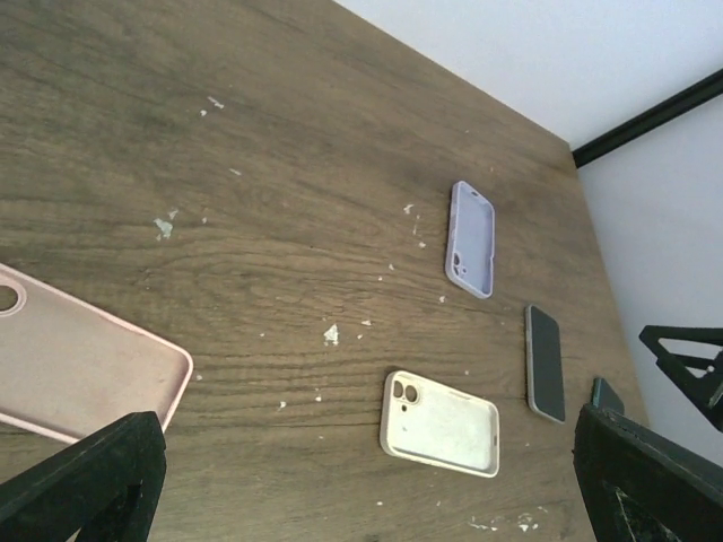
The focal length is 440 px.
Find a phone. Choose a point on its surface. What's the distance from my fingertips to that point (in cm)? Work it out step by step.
Where the fingertips would meet: pixel (368, 436), depth: about 9.5 cm
Phone: pixel (546, 384), depth: about 56.0 cm
Ahead = object depth - fingertip depth = 56.0 - 9.5 = 46.5 cm
Right of the fingertips: about 22.8 cm
Down from the fingertips: about 10.5 cm
Straight-line distance = sqrt(ahead^2 + right^2 + down^2) = sqrt(46.5^2 + 22.8^2 + 10.5^2) = 52.8 cm
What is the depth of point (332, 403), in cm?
37.3
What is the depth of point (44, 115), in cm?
30.9
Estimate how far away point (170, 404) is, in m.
0.29
